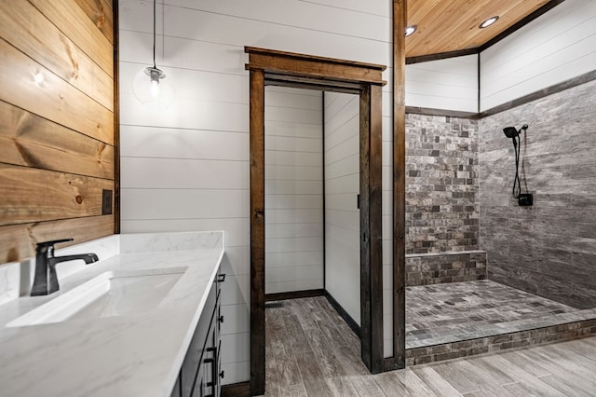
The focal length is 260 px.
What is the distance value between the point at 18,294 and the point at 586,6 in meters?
4.56

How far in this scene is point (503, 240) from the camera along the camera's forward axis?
3348 millimetres

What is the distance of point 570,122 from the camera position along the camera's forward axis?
2.64m

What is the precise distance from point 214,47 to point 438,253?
3482 millimetres

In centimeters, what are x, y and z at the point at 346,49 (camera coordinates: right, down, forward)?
(33, -102, 179)

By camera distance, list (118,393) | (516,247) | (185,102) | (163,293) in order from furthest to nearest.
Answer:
(516,247)
(185,102)
(163,293)
(118,393)

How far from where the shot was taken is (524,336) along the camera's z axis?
2.11 metres

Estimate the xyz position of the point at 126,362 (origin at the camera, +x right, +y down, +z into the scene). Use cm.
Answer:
(-31, 30, 48)

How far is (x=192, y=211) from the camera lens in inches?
62.7

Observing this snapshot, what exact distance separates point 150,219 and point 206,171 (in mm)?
426

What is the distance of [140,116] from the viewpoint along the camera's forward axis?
4.98 ft

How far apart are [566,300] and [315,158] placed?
119 inches

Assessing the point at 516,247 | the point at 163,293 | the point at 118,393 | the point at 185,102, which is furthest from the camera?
the point at 516,247

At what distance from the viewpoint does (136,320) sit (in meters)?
0.65

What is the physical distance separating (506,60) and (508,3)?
2.80 ft

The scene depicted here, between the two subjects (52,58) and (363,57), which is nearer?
(52,58)

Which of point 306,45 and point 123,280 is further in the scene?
point 306,45

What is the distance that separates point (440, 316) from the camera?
8.32 feet

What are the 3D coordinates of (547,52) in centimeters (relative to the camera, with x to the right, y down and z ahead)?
(270, -158, 284)

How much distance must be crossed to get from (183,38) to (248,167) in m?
0.84

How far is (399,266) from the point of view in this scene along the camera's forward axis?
6.13 ft

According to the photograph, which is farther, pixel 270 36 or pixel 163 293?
pixel 270 36

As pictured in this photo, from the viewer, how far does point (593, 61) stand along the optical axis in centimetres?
247
